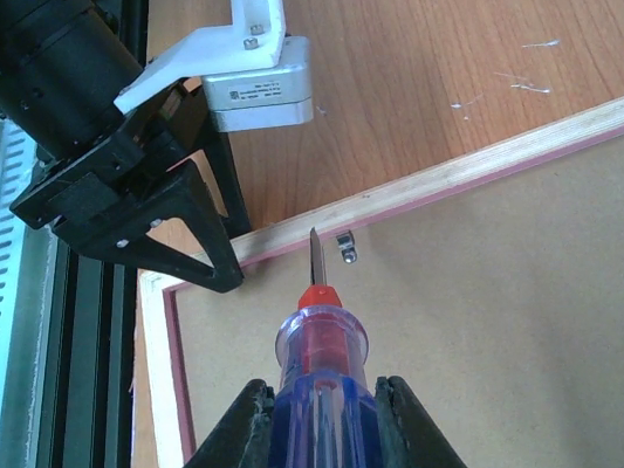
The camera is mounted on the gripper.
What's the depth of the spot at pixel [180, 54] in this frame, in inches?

~7.1 in

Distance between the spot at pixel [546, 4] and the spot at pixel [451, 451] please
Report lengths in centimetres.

~29.2 cm

